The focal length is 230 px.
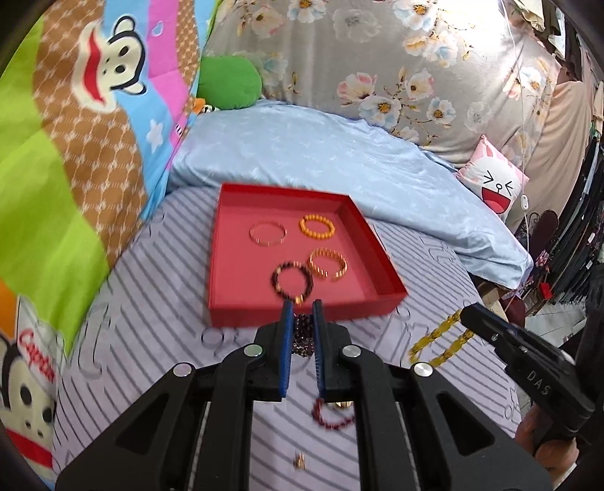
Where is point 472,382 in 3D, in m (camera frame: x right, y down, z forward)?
(0.259, 0.208, 0.235)

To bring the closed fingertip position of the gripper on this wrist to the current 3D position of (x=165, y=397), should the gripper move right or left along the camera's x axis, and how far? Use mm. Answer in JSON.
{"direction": "left", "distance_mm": 39}

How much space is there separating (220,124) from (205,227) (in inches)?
18.18

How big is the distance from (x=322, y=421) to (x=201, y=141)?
60.9 centimetres

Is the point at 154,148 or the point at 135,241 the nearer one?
the point at 135,241

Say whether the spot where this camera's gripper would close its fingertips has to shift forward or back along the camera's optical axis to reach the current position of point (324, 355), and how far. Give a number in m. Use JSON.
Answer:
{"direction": "back", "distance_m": 0.058}

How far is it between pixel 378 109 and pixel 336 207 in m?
0.896

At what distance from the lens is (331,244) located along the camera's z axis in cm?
39.3

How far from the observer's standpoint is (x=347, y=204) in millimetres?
438

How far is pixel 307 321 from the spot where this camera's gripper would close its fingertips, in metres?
0.016

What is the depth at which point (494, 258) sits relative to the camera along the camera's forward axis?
1.814ft

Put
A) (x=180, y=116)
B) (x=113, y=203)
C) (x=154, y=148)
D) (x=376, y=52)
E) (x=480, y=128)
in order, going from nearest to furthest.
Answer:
(x=113, y=203) < (x=154, y=148) < (x=180, y=116) < (x=376, y=52) < (x=480, y=128)

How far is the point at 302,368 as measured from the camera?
0.228 meters

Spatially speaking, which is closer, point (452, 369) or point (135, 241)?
point (452, 369)

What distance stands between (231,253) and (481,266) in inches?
27.43

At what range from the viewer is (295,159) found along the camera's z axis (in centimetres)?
54.1

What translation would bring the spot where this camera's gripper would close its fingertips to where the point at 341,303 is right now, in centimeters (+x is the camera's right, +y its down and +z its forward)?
(4.3, 2.8, 11.4)

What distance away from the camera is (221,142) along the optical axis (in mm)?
516

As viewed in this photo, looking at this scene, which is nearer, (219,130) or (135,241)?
(135,241)

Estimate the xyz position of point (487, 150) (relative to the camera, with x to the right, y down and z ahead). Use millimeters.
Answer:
(1008, -517, 883)

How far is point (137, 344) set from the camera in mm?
190

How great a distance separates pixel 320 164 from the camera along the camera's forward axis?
1.824 ft

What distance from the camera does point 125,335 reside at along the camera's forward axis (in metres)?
0.190

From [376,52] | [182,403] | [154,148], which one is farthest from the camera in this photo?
[376,52]

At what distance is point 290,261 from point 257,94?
926 millimetres

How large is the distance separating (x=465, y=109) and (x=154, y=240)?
143.4 cm

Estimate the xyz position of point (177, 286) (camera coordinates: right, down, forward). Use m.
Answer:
(-0.156, 0.051, 0.261)
